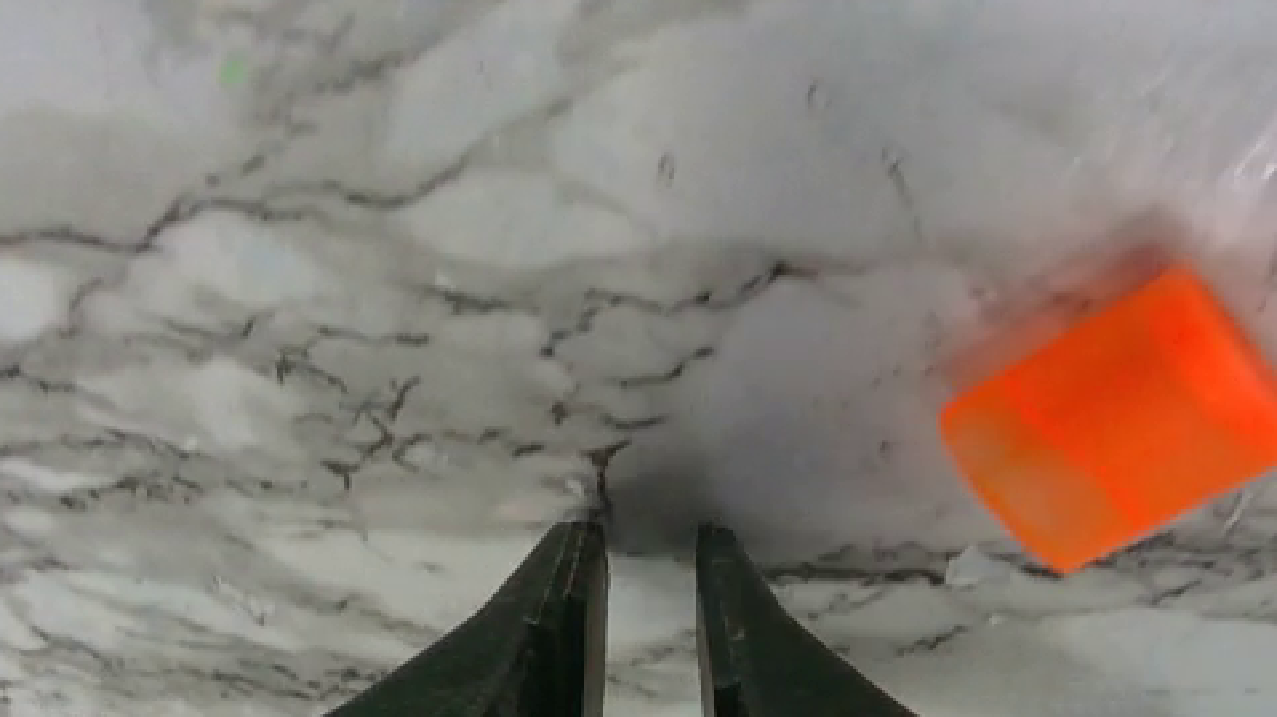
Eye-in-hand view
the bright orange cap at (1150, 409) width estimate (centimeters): 3
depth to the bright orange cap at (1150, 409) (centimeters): 11
